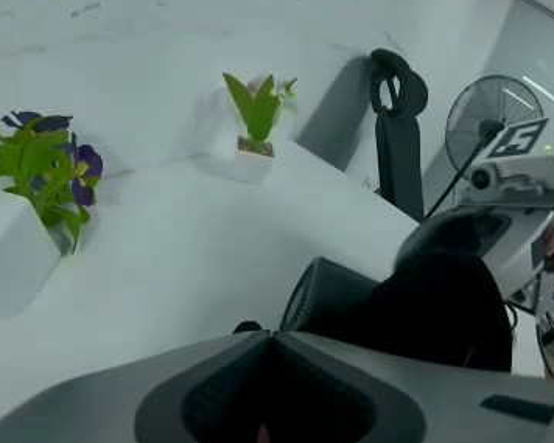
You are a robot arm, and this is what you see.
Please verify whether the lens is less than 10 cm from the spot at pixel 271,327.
no
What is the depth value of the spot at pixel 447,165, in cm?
about 200.5 cm
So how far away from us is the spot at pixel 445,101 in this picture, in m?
about 1.751 m
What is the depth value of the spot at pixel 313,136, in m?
about 0.564 m
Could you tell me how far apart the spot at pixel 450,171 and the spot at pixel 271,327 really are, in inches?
about 101.4 in
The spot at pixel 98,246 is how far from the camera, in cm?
about 17.5 cm
